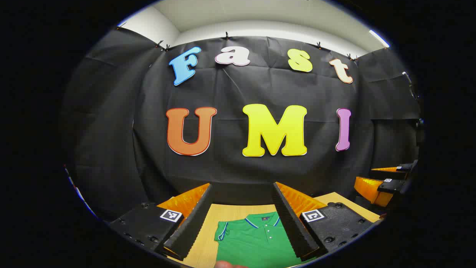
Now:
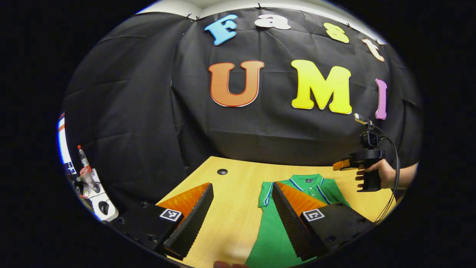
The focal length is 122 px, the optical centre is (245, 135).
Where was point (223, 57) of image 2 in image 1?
[180, 100]
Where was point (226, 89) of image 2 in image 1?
[181, 137]
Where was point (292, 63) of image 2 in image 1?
[244, 109]
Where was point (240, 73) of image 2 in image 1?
[194, 120]
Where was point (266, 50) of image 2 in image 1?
[221, 93]
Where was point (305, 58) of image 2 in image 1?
[258, 101]
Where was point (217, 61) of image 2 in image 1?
[174, 105]
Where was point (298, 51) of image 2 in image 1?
[251, 93]
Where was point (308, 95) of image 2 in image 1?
[259, 143]
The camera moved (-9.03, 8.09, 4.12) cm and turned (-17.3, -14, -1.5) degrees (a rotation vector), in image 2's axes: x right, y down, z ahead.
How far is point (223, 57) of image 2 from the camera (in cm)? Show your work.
Same point in image 1: (180, 100)
Lens distortion: too large to triangulate
Depth by eye ≈ 53.0 cm
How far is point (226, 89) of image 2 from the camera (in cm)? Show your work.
Same point in image 1: (181, 137)
Lens distortion: too large to triangulate
Depth by eye ≈ 57.7 cm
